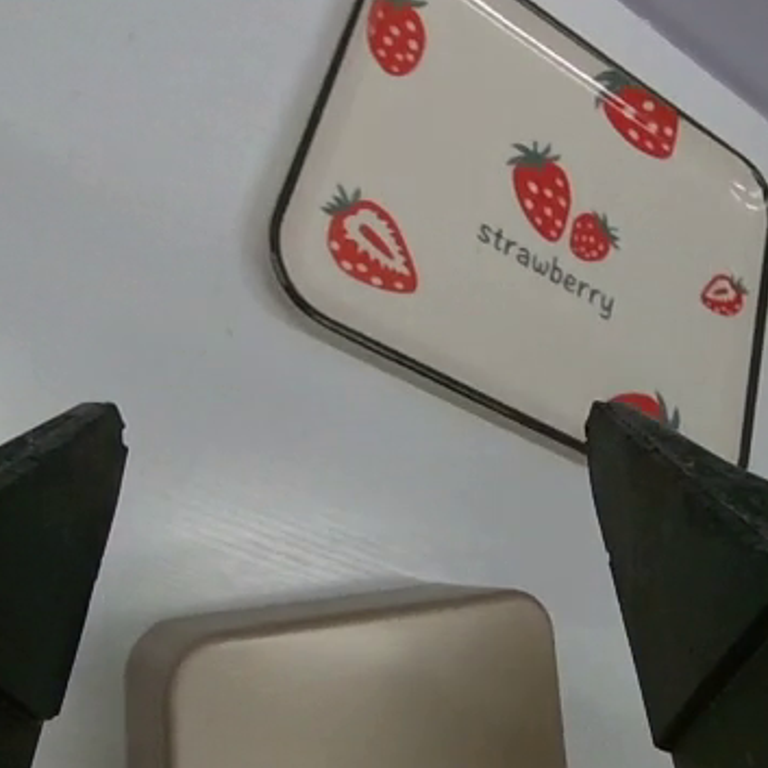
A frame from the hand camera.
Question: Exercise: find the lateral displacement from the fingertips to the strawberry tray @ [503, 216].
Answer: 0.077 m to the right

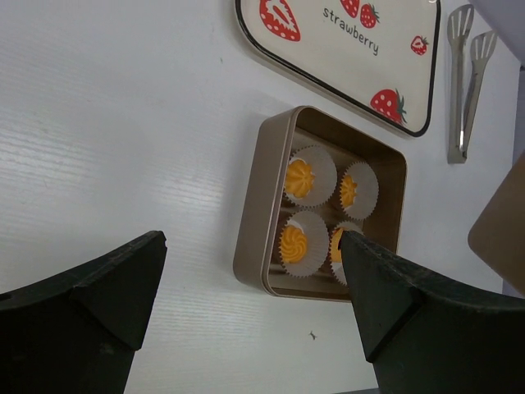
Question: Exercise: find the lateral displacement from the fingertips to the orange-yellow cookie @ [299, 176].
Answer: 0.045 m to the right

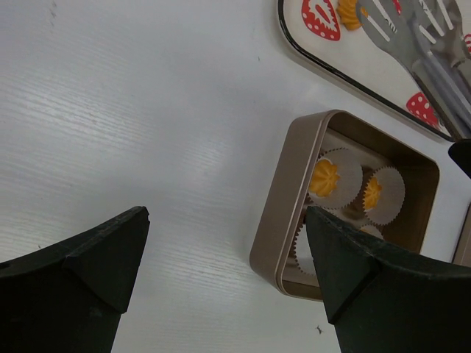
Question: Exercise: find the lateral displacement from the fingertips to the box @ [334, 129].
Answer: 0.118 m to the right

